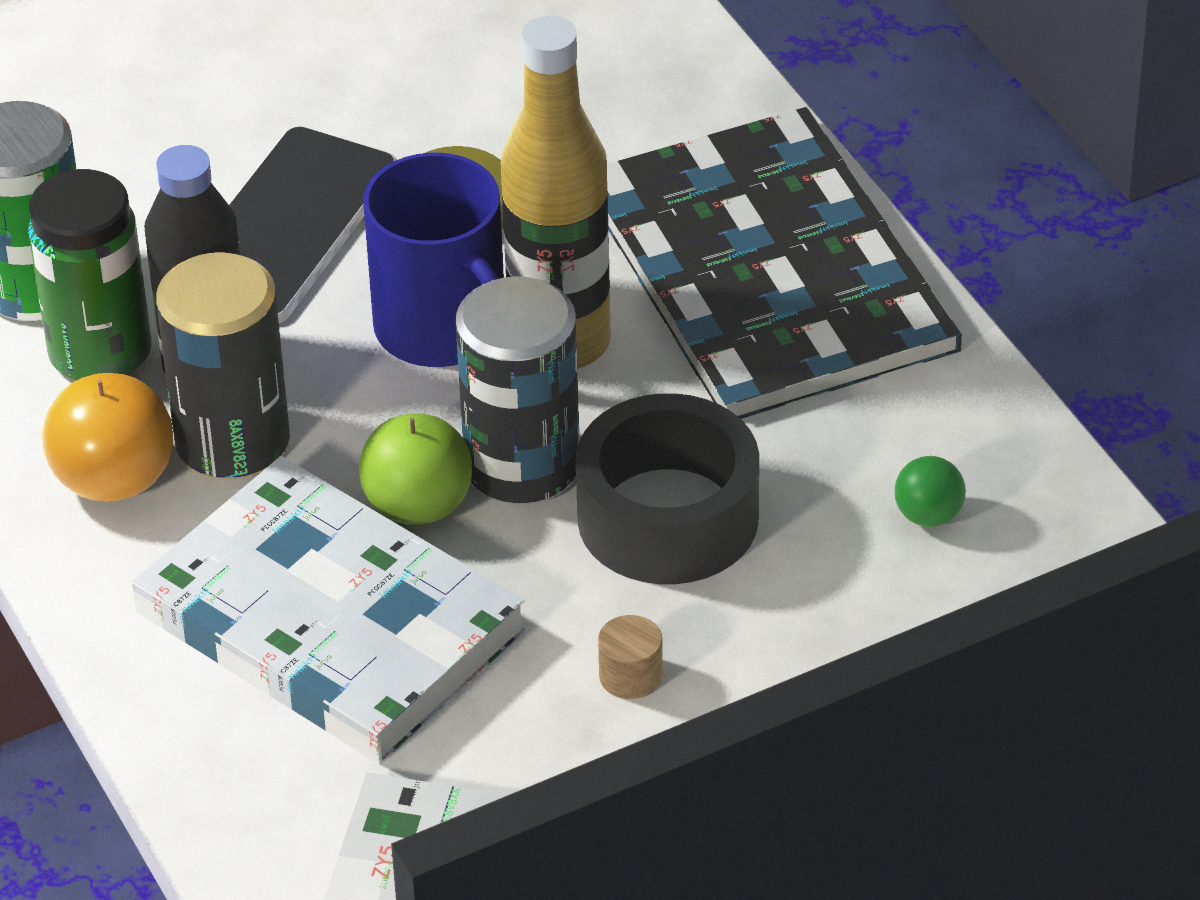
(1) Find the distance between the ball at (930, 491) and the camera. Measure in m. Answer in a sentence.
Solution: The distance from the camera to the ball at (930, 491) comes out to 2.34 m.
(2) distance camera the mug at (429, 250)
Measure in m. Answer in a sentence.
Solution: In camera coordinates, the mug at (429, 250) has a depth of 2.40 m.
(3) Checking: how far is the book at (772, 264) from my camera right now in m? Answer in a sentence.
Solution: The range from the camera to the book at (772, 264) is 2.50 m.
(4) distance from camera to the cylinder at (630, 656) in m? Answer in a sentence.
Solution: The cylinder at (630, 656) is at a depth of 2.27 m.
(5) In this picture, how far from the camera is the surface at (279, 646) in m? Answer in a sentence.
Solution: The surface at (279, 646) is at a depth of 2.28 m.
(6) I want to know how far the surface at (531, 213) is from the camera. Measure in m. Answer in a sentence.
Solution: From the viewpoint of this photo, the surface at (531, 213) is 2.38 m away.
